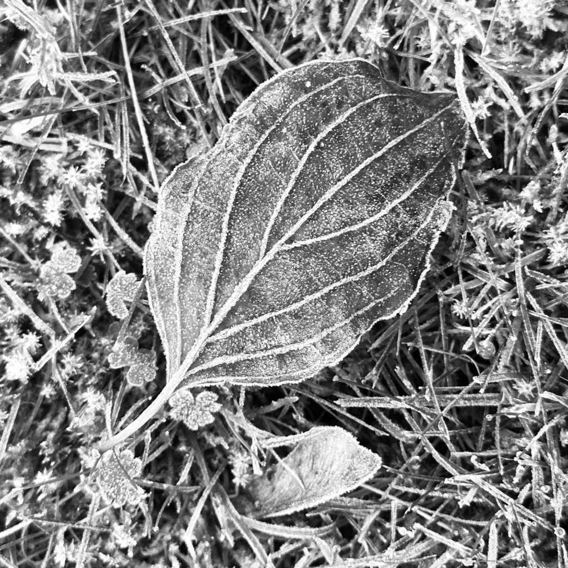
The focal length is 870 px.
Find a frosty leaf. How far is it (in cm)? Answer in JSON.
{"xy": [300, 227], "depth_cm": 14.6}
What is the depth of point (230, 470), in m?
0.166
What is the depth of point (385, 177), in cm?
14.8
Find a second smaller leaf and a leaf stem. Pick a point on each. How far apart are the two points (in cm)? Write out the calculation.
Second smaller leaf: pixel (311, 472), depth ≈ 16.0 cm
Leaf stem: pixel (141, 417), depth ≈ 15.3 cm
Difference across the image ≈ 3.2 cm
Depth difference = 16.0 − 15.3 = 0.7 cm
Total distance = √(difference across the image² + depth difference²) = √(3.2² + 0.7²) = 3.3 cm
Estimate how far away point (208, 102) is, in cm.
16.2
